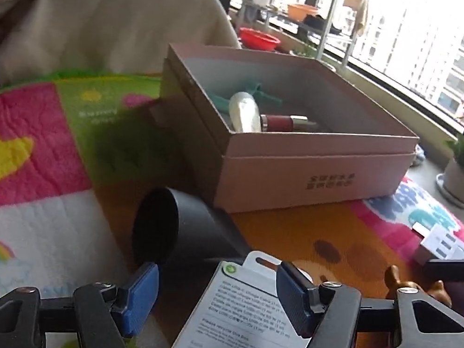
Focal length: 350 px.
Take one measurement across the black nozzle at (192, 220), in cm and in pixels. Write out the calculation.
Actual size ≈ 3.8 cm
Edge pixels: (190, 264), (194, 196)
Apparent size = √((194 − 190)² + (264 − 196)²) = 68 px
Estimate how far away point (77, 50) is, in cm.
40.8
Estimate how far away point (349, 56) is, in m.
2.135
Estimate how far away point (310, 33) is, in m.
2.210
